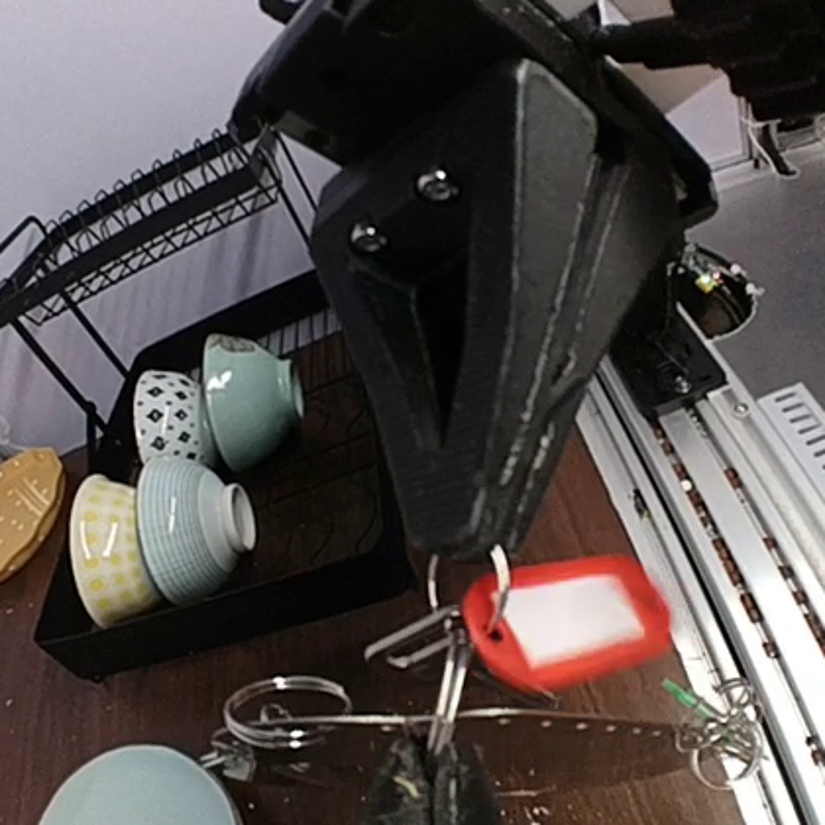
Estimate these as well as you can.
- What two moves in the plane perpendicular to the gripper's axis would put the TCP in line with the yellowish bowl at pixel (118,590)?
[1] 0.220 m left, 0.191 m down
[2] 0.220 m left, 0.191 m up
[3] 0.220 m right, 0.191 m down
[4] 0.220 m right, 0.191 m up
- 1
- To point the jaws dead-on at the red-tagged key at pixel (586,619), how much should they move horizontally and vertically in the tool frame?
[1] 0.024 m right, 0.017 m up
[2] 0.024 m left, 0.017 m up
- 1
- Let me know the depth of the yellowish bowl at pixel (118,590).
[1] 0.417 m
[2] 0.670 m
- 1
